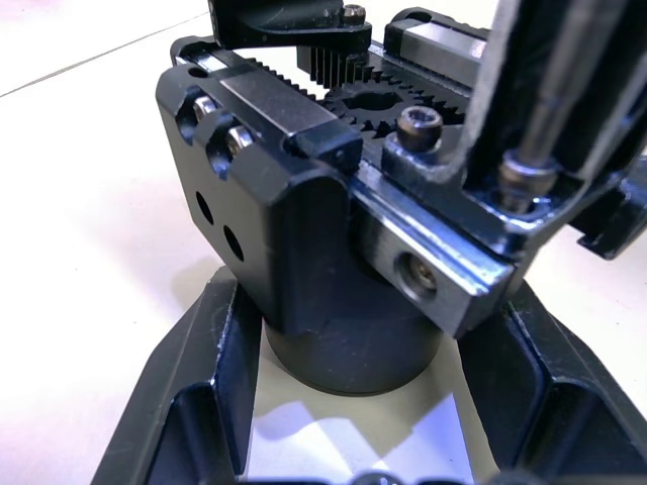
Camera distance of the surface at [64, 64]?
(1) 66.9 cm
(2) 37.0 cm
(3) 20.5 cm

3

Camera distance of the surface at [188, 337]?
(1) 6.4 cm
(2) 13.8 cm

1

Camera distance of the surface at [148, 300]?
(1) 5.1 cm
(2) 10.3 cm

2

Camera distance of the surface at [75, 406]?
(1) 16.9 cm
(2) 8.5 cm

2

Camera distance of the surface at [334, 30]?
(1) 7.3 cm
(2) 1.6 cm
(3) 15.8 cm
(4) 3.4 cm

1

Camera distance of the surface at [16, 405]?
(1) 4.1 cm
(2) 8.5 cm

2

